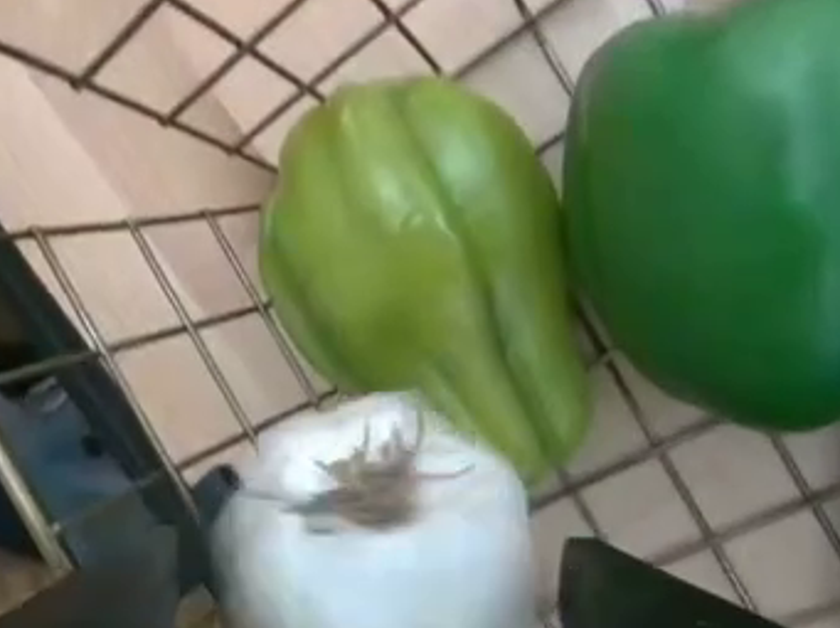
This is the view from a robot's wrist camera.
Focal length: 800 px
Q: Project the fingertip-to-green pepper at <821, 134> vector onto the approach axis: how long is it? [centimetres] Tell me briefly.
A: 3.3 centimeters more.
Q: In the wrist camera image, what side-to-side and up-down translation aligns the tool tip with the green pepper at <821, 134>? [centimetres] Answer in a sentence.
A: Shift 6.8 centimeters right and 5.5 centimeters up.
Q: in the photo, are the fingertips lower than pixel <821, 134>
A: Yes.
